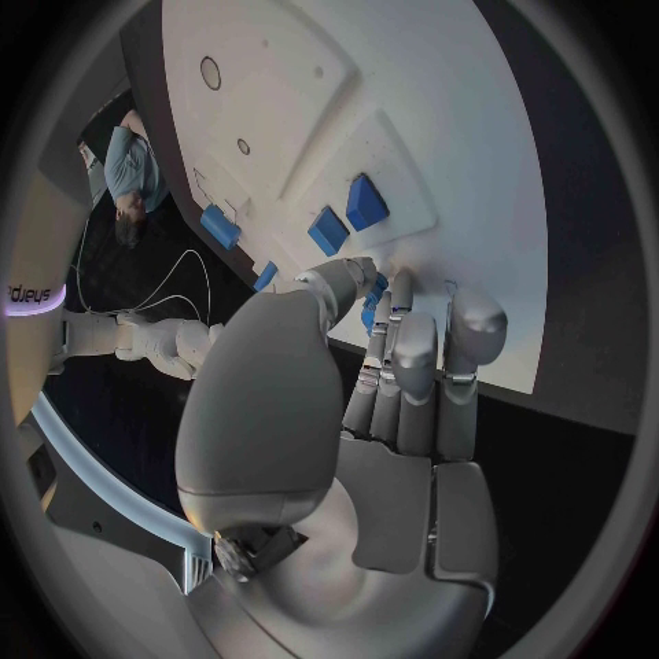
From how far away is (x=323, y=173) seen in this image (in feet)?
0.307

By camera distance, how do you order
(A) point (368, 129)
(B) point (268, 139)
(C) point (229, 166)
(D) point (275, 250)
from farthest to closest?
(D) point (275, 250) → (C) point (229, 166) → (B) point (268, 139) → (A) point (368, 129)

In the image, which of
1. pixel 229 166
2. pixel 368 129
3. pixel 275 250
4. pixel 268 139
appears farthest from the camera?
pixel 275 250

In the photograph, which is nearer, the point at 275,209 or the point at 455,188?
the point at 455,188

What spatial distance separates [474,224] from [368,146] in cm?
5.8

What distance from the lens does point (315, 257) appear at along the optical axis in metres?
0.188

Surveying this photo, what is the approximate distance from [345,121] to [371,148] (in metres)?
0.020

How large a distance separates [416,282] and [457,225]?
0.053 metres

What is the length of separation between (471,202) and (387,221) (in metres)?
0.045

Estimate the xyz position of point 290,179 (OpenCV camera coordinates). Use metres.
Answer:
(-0.030, -0.088, 0.117)

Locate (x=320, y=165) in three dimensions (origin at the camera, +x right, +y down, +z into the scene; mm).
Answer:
(-7, -82, 99)

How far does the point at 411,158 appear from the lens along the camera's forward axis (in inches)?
2.59

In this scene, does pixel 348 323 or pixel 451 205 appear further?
pixel 348 323

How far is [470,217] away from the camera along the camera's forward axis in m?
0.069

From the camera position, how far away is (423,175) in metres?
0.069

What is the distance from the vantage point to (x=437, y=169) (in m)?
0.063

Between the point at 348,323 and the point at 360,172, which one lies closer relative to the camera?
the point at 360,172

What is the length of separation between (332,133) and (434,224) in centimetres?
6.5

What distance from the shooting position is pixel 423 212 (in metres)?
0.077

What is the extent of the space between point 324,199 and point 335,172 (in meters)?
0.022

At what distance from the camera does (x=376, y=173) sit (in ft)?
0.249

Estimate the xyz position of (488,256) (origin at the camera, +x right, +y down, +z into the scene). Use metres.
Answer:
(0.082, -0.031, 0.075)

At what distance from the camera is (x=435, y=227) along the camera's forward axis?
86 millimetres
